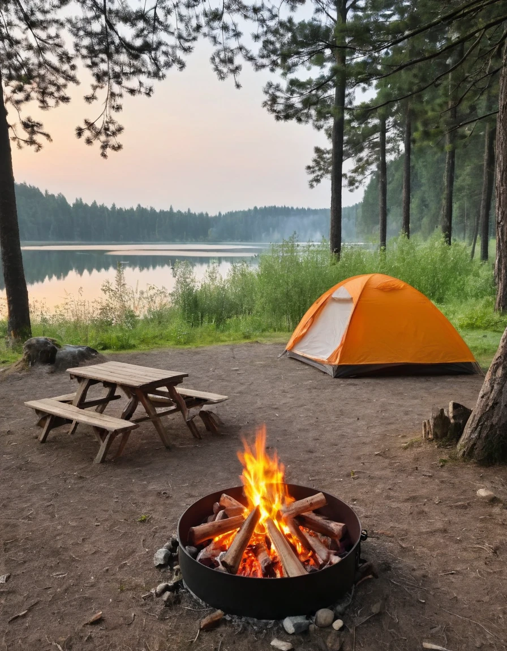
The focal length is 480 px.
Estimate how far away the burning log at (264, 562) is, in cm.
228.7
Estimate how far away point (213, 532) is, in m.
2.48
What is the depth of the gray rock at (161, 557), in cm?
262.9
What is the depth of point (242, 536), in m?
2.29
